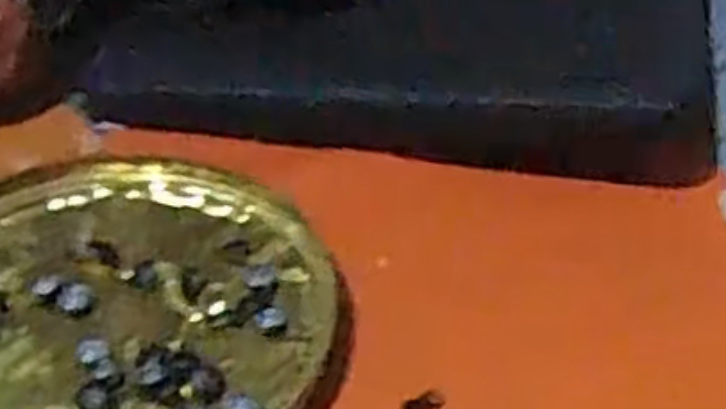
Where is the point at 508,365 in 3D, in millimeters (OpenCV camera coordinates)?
(85, 94, 683)

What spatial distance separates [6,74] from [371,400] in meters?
0.337

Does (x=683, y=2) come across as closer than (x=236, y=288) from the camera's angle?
No

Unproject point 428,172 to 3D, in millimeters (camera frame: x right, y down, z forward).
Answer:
(43, -21, 781)

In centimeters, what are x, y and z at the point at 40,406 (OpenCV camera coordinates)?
(-17.0, 10.7, 63.4)

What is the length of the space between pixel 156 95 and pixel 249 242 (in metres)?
0.165

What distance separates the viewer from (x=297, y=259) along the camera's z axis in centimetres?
71.3

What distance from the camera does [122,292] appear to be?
0.700 meters

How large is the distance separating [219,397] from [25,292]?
14.1 centimetres

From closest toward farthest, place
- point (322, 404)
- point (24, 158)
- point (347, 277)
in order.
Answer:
point (322, 404)
point (347, 277)
point (24, 158)

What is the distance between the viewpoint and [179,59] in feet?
2.720

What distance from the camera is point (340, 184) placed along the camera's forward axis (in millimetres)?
777

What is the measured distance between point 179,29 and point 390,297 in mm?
255

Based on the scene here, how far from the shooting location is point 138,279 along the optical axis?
2.328 feet

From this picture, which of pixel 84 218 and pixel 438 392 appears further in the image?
pixel 84 218

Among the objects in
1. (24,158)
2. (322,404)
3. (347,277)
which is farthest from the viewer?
(24,158)

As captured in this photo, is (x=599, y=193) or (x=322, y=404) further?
(x=599, y=193)

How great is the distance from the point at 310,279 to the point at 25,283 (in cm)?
16.5

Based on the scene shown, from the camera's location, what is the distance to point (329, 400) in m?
0.642

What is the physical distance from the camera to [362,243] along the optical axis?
73.9cm

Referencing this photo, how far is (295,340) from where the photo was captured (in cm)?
66.6

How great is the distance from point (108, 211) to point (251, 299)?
121mm

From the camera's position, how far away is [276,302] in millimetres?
686
